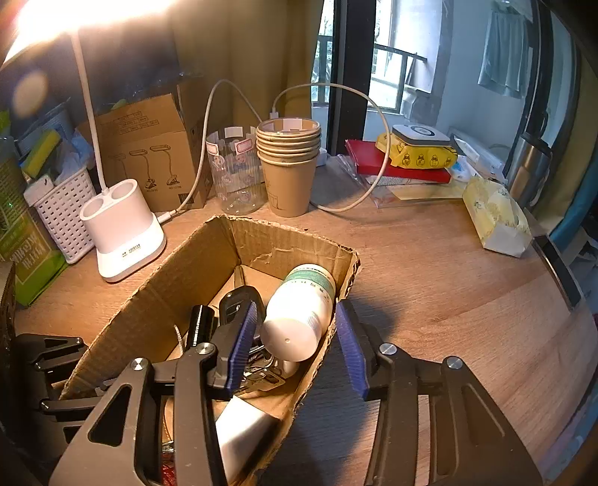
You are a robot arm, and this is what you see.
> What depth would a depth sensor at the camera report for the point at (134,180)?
Approximately 0.234 m.
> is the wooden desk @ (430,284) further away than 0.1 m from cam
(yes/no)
Yes.
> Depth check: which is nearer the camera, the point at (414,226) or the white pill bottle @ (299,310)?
The white pill bottle @ (299,310).
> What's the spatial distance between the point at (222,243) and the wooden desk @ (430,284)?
Approximately 0.220 m.
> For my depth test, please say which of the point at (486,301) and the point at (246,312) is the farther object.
The point at (486,301).
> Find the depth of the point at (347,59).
Approximately 0.349 m.
